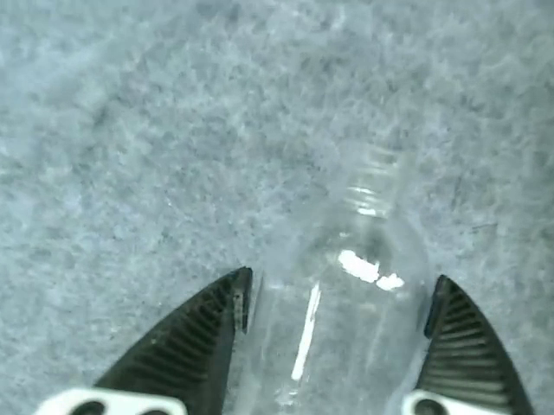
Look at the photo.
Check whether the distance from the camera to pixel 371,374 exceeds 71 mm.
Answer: yep
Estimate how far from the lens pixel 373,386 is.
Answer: around 125 mm
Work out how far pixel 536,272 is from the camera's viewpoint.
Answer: around 120 mm
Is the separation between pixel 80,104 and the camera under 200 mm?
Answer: yep
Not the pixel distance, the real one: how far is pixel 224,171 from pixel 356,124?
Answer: around 40 mm
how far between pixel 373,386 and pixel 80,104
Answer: around 122 mm
